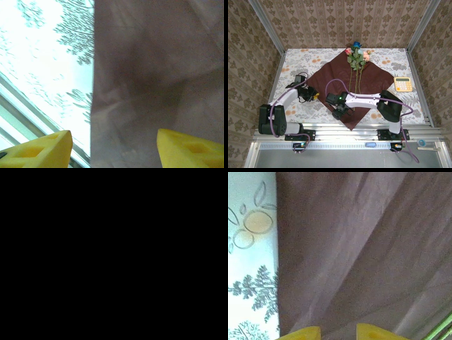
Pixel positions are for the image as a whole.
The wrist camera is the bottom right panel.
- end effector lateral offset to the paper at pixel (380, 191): Right 2.5 centimetres
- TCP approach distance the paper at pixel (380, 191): 6.6 centimetres
